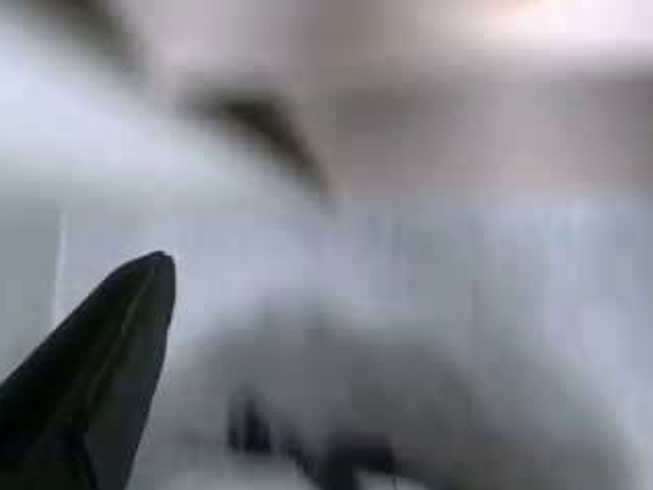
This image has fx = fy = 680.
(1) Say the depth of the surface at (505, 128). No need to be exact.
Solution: I'd estimate 0.59 m.
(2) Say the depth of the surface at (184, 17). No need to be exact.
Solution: I'd estimate 0.39 m.
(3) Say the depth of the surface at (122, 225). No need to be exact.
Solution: I'd estimate 0.89 m.
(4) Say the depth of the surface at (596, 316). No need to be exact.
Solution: I'd estimate 0.66 m.
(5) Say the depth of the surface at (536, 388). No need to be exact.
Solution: I'd estimate 0.68 m.
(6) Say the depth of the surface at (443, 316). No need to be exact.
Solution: I'd estimate 0.72 m.
